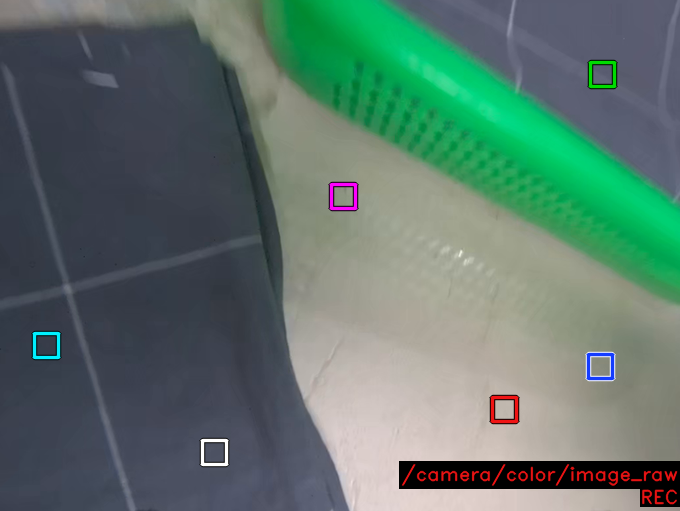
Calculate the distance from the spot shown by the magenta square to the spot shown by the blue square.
approx 17.0 cm
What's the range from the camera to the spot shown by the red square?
20.8 cm.
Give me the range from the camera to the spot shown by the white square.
Around 16.3 cm.
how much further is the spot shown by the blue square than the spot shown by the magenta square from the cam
My estimate is 3.9 cm.
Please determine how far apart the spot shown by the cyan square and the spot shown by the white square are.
I'd say 6.3 cm.
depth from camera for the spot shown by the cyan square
Its depth is about 15.1 cm.
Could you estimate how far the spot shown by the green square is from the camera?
Roughly 18.5 cm.
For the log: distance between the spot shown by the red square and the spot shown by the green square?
I'd say 14.9 cm.
